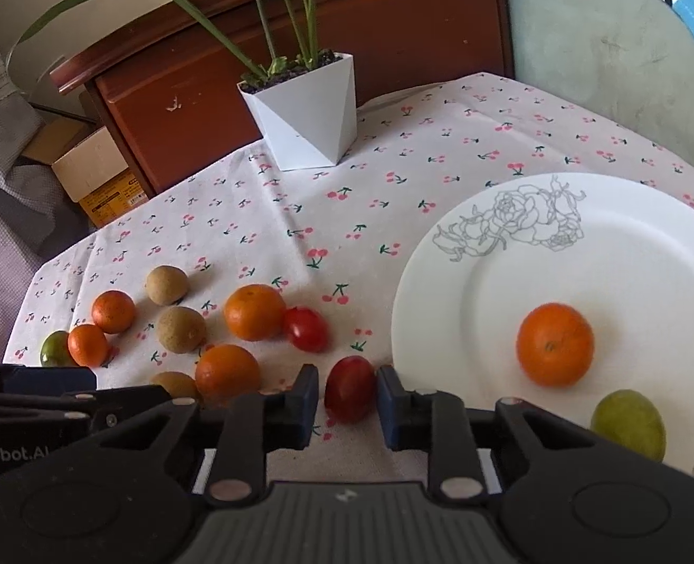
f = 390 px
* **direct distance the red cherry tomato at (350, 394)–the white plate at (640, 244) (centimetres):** 17.6
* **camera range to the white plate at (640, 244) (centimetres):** 17.3
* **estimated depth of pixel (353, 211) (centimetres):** 26.5
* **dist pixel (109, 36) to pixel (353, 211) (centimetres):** 27.0
